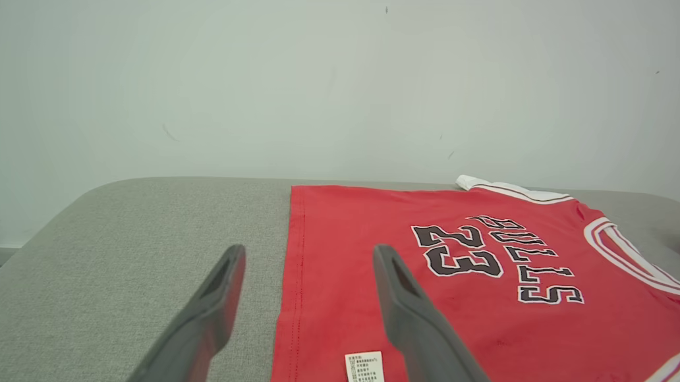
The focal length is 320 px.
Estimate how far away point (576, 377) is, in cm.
23.4
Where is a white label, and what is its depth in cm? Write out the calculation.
Position in the image: (364, 378)
Edges: (348, 380), (383, 375)
Size in the image = sqrt((383 - 348)**2 + (380 - 375)**2) = 35 px
Real size ~ 2.5 cm
Depth = focal length * real size / size in the image = 320 * 2.5 / 35 = 22.9 cm
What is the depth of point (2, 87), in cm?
56.4
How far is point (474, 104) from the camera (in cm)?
60.7
